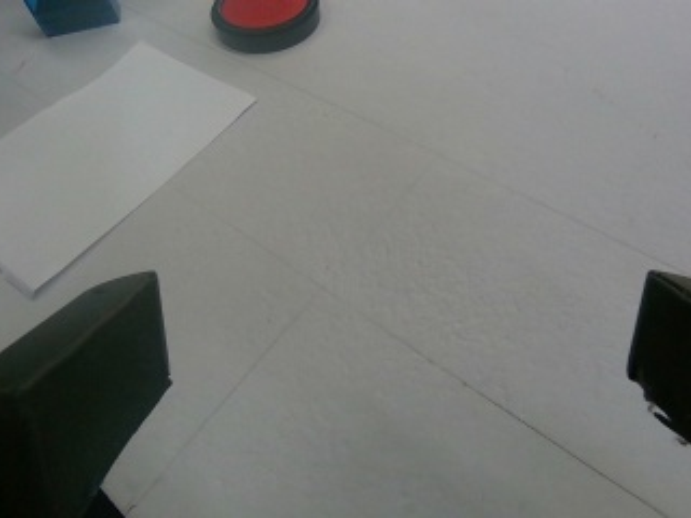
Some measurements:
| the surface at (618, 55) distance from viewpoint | 26.2 cm |
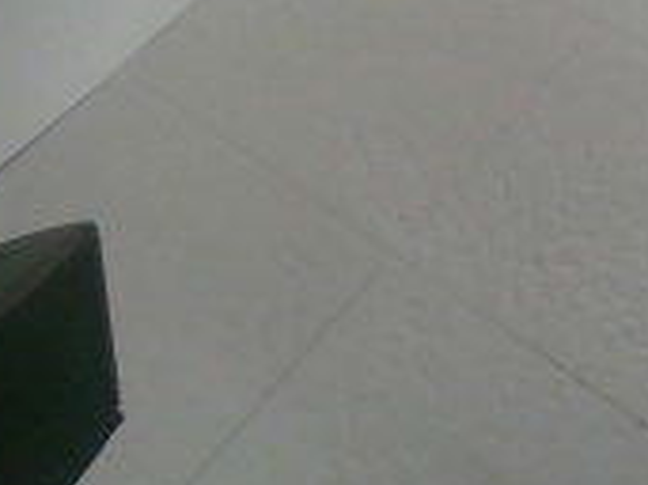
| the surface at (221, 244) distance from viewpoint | 21.1 cm |
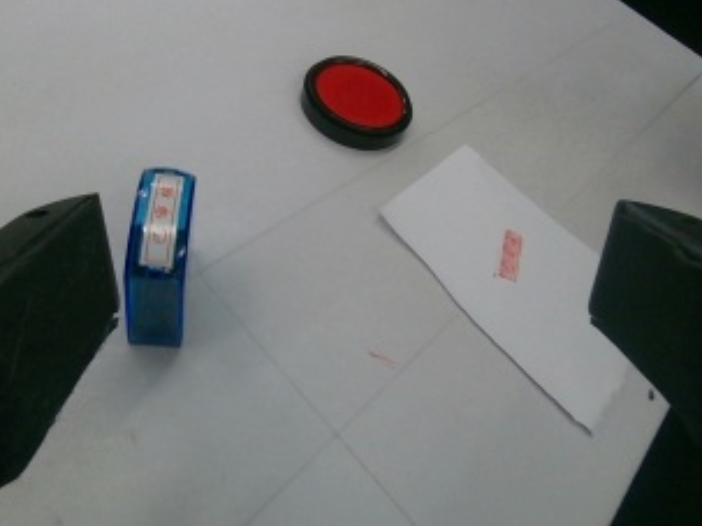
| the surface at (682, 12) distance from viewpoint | 54.7 cm |
